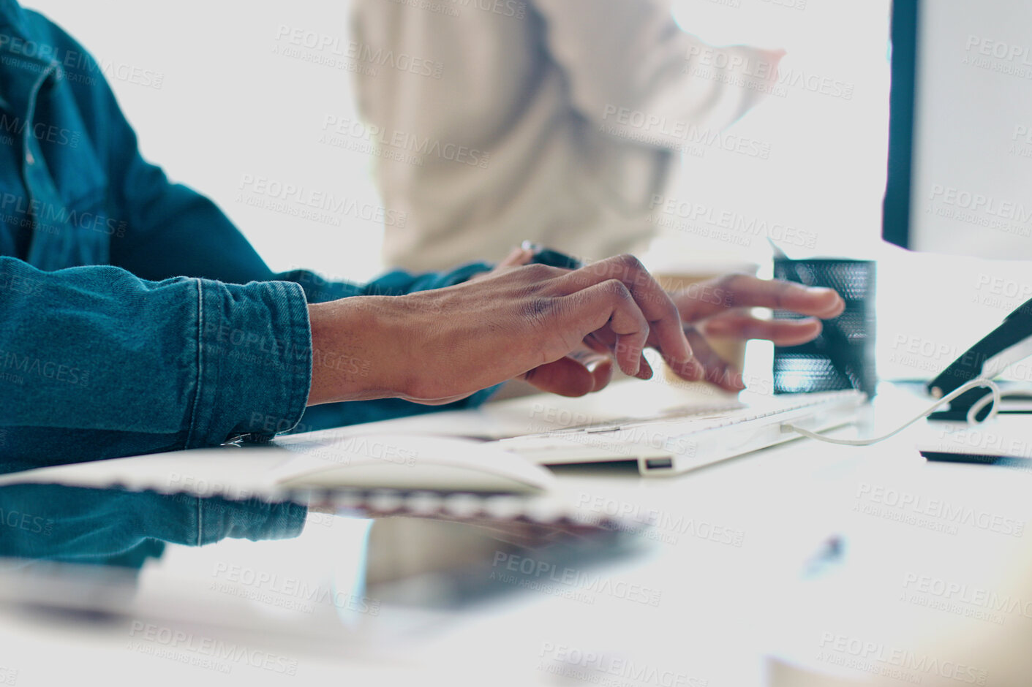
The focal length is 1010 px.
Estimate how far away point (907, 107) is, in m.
0.766
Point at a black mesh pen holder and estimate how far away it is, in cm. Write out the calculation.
Pixel: (837, 333)
Edges: (823, 390), (841, 258)
Size in pixels = sqrt((841 - 823)^2 + (390 - 258)^2) = 133 px
True size ≈ 11.6 cm
Distance = focal length * true size / size in pixels = 1010 * 11.6 / 133 = 88.1 cm
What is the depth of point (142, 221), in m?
1.060
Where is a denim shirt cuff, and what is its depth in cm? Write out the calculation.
Pixel: (250, 362)
Edges: (235, 438), (266, 282)
Size in pixels = sqrt((266 - 235)^2 + (438 - 282)^2) = 159 px
True size ≈ 8.2 cm
Distance = focal length * true size / size in pixels = 1010 * 8.2 / 159 = 52.1 cm
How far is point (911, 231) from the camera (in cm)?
77.3
